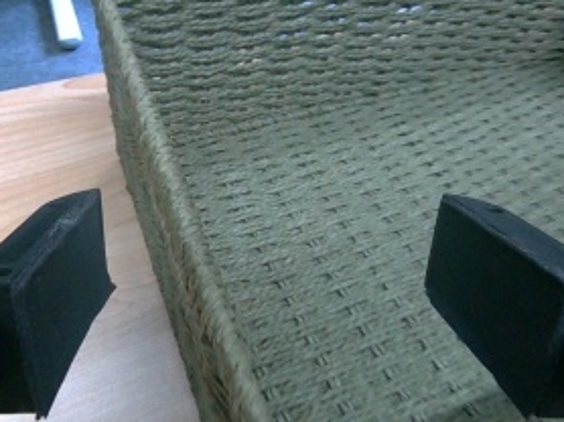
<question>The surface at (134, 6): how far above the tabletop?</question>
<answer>9.7 cm</answer>
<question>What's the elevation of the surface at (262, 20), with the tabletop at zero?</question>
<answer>8.0 cm</answer>
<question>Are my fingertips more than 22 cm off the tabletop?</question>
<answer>no</answer>
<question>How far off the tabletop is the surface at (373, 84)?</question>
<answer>1.9 cm</answer>
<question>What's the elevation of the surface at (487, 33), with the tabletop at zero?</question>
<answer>4.4 cm</answer>
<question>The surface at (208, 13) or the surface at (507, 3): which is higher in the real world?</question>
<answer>the surface at (208, 13)</answer>
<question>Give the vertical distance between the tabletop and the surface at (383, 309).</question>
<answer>0.0 cm</answer>
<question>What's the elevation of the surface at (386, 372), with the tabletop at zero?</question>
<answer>0.0 cm</answer>
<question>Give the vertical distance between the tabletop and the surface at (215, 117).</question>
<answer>1.8 cm</answer>
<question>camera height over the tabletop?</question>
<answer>20.6 cm</answer>
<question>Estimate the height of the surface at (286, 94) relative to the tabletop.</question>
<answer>2.6 cm</answer>
